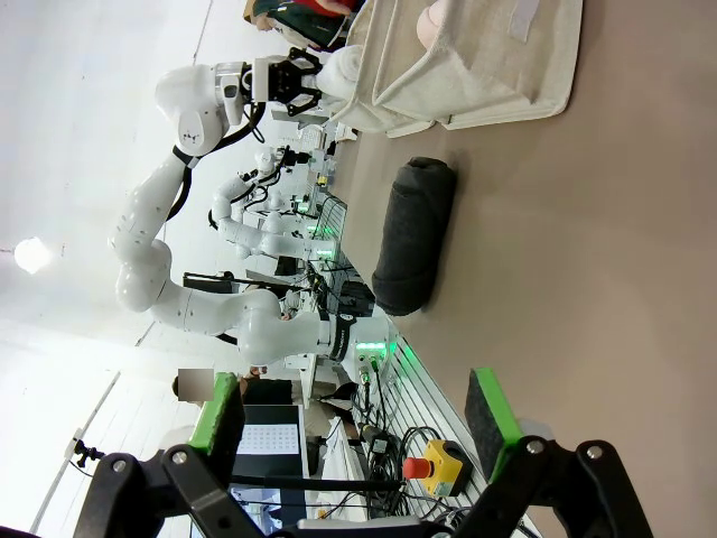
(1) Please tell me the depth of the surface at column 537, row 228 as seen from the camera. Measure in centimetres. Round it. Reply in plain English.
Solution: Close to 34 centimeters.
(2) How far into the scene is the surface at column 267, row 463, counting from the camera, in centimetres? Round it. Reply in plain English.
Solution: The surface at column 267, row 463 sits about 116 centimeters away.
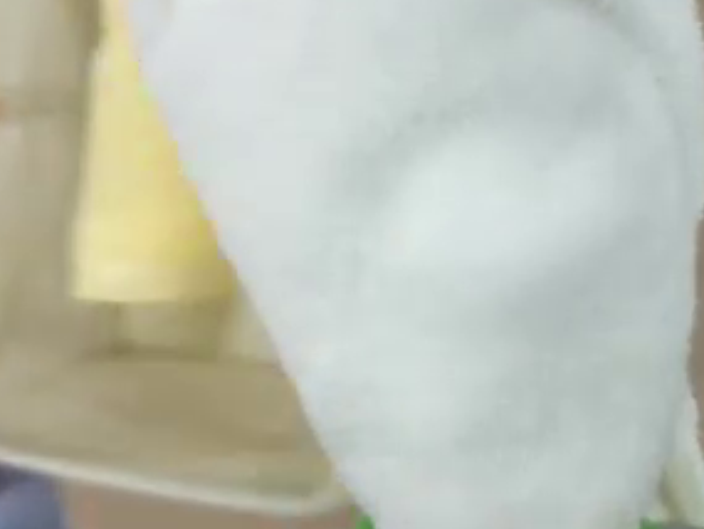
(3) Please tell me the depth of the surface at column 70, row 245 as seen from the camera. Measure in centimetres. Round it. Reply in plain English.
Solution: Close to 46 centimeters.
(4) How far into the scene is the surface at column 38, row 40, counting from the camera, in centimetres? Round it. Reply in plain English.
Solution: The surface at column 38, row 40 sits about 42 centimeters away.
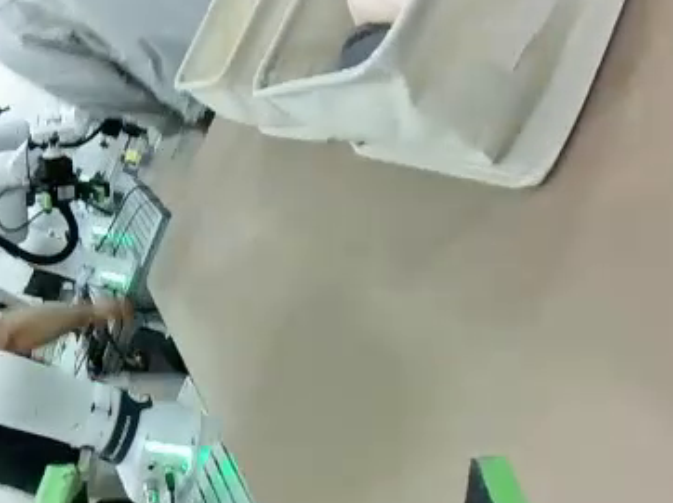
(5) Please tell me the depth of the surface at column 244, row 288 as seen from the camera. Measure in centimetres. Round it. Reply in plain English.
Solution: Close to 78 centimeters.
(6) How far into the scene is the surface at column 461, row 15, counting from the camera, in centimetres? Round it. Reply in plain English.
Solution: The surface at column 461, row 15 sits about 35 centimeters away.
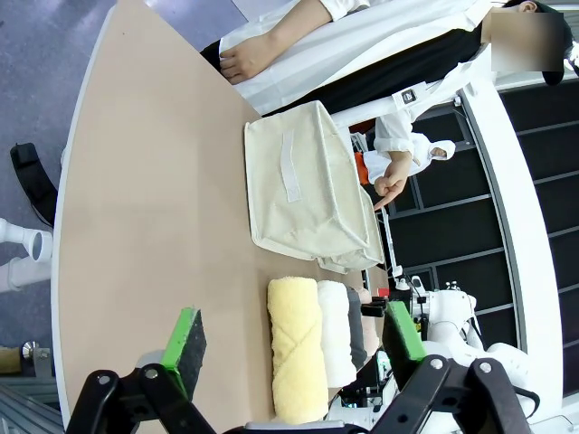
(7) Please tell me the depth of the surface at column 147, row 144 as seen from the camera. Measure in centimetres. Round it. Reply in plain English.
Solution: Close to 32 centimeters.
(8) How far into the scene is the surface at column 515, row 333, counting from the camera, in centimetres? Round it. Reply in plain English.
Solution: The surface at column 515, row 333 sits about 321 centimeters away.
